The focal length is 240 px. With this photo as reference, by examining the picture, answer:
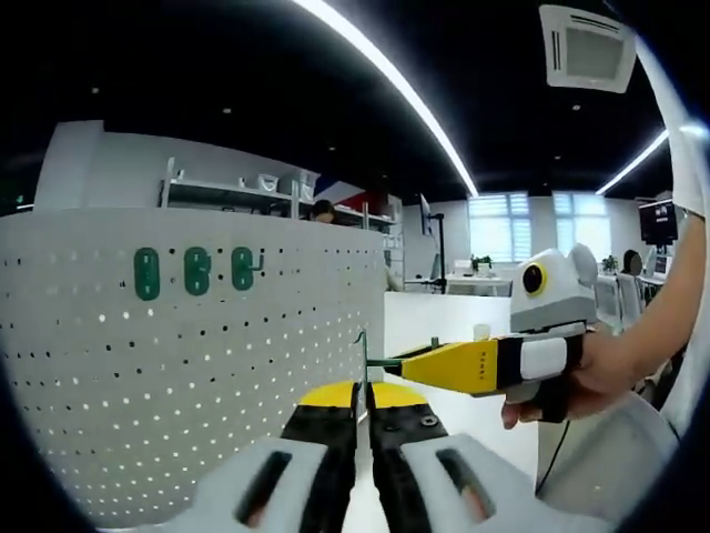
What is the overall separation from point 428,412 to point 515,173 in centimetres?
550.4

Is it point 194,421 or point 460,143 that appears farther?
point 460,143

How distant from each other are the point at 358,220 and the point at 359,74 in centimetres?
233.5

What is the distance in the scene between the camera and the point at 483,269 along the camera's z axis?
3.522m

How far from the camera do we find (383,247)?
461 mm

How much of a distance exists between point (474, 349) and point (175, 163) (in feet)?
9.816

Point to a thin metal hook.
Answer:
(384, 361)

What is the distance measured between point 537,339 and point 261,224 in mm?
265

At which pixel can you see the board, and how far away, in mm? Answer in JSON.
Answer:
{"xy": [168, 365], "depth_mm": 149}

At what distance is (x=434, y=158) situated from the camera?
3.682 m

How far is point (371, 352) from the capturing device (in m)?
0.433

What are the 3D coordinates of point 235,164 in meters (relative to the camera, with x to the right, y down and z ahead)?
(-1.559, -1.344, 2.473)

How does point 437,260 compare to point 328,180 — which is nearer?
point 437,260

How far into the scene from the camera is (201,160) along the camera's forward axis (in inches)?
82.19

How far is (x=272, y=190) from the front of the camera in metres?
2.532

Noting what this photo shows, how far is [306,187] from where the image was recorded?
285.2 centimetres

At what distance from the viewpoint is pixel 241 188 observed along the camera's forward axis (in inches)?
82.32

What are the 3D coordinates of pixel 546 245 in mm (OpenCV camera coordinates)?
(4570, -604, 4342)

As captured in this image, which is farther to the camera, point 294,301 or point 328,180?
point 328,180

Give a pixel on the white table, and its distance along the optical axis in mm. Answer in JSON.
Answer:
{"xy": [444, 322], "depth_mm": 1084}
